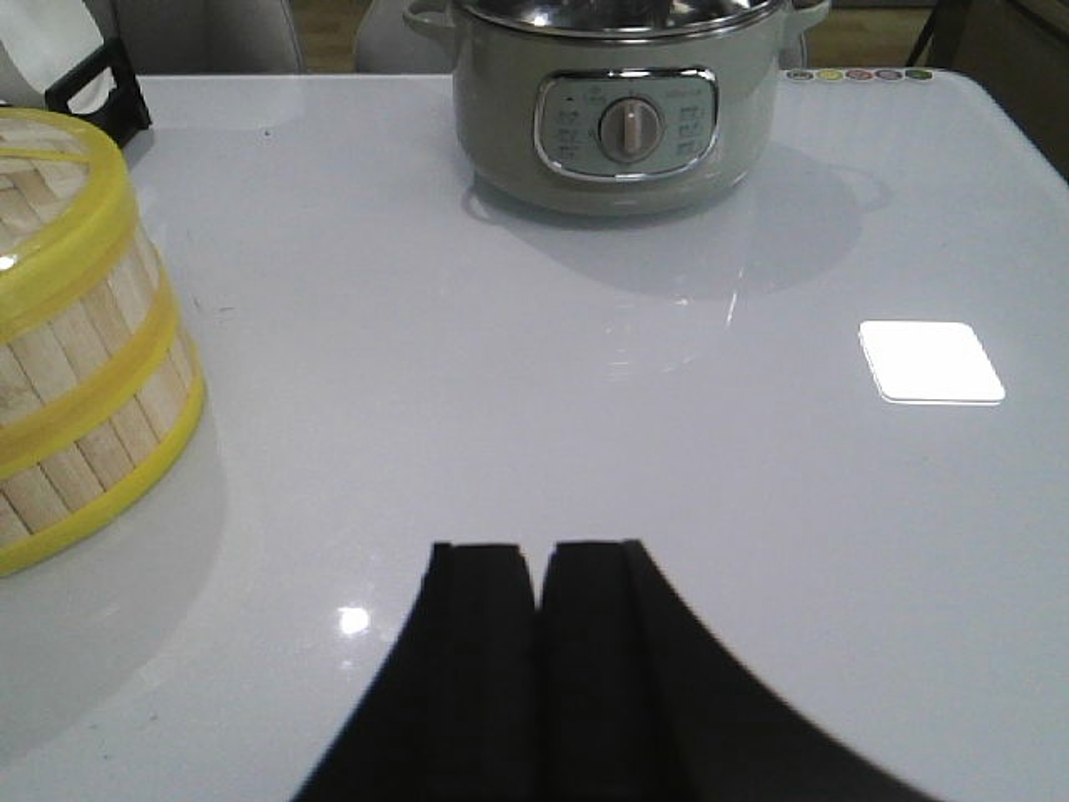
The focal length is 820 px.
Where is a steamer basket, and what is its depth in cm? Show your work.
Position in the image: (102, 383)
Opposite edges: (101, 134), (101, 525)
Span in pixels = 525 − 134 = 391 px
Real span ≈ 19.5 cm
Distance from the camera = focal length × real span / span in pixels = 820 × 19.5 / 391 = 40.9 cm
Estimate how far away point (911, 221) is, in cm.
60.4
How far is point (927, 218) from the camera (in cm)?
60.8
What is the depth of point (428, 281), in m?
0.561
